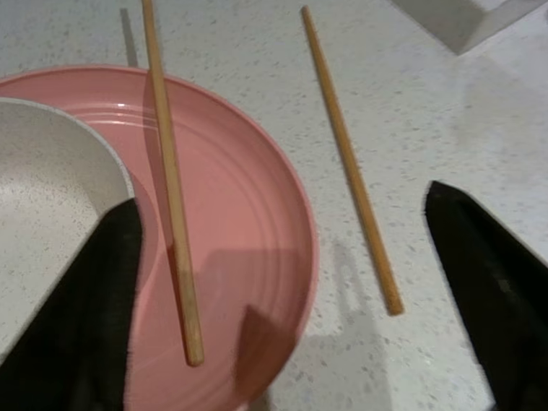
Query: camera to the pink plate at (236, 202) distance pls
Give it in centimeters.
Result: Close to 23.2 cm.
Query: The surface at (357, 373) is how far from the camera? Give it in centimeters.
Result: It's about 21.4 cm away.
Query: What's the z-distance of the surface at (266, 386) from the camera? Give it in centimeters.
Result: The camera is 18.1 cm from the surface at (266, 386).
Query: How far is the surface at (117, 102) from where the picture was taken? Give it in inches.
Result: It's 9.9 in away.
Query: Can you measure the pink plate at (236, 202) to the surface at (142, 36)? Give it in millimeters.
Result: Somewhere around 144 mm.
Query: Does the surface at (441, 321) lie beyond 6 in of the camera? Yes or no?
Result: yes
